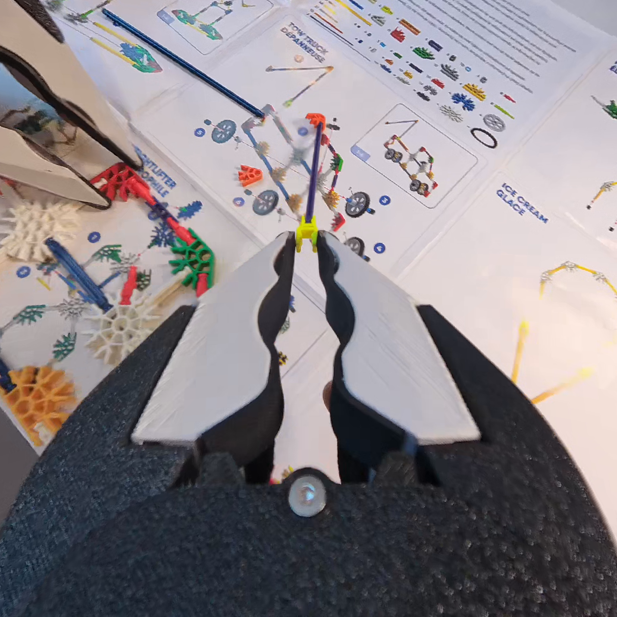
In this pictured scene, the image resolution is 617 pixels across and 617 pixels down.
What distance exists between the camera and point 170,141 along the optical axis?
206mm

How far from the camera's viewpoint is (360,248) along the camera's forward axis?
19.8 cm

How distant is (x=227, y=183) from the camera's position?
0.202 meters

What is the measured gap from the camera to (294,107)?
0.705ft

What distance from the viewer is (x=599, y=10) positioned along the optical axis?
0.241 m

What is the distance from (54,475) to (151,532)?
0.075ft

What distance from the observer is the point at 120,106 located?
0.209 meters

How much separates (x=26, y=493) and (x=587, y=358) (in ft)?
0.763

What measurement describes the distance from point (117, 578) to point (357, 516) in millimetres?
31

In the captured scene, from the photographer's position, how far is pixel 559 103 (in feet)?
0.729

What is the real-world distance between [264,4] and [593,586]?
1.061 ft

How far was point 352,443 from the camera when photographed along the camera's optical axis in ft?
0.261

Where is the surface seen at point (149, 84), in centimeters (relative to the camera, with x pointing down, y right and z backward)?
(-14.9, -10.4, -21.3)

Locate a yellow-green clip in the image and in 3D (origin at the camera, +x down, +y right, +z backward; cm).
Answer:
(306, 232), at (-3.6, -0.1, -15.2)

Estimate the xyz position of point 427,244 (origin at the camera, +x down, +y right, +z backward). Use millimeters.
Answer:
(-40, 70, -199)

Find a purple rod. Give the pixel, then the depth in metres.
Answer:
[314,166], 0.194 metres
